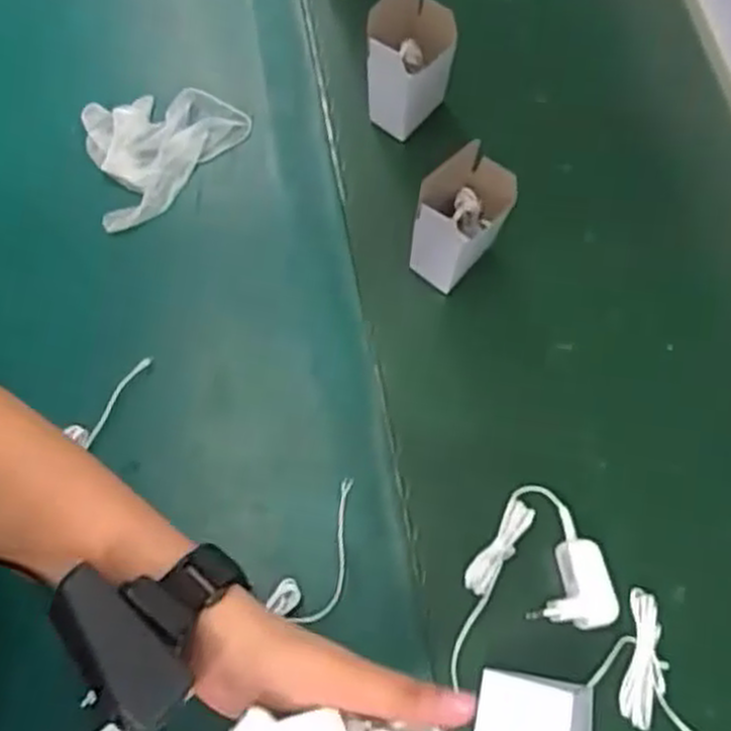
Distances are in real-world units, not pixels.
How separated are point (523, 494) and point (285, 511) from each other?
18.7 centimetres

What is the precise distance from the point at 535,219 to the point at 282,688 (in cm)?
51.9

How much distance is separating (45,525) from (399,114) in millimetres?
511

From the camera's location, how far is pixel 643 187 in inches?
28.48

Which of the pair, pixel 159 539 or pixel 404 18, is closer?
pixel 159 539

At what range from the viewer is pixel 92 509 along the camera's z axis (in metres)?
0.382

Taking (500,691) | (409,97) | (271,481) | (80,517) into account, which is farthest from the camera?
(409,97)

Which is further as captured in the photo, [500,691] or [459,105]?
[459,105]

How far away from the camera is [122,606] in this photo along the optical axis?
34.4 centimetres

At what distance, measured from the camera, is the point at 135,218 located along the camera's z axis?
0.713m

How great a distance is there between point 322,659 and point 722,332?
1.649ft

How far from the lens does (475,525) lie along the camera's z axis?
638 mm

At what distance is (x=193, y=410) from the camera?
2.256 ft

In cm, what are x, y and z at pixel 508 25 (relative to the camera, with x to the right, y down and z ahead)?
(16.3, -38.8, 89.6)

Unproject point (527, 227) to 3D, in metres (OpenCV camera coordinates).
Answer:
(0.151, -0.129, 0.745)

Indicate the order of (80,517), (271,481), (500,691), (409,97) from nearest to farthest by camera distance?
(80,517)
(500,691)
(271,481)
(409,97)

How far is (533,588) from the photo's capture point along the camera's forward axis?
627mm

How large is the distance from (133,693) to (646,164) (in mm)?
610

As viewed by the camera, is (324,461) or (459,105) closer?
(324,461)

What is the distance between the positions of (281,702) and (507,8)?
788 mm

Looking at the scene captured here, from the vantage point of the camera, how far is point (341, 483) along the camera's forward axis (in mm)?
652

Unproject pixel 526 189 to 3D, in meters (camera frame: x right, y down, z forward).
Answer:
(0.151, -0.165, 0.744)

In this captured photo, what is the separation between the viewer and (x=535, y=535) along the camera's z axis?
641 millimetres
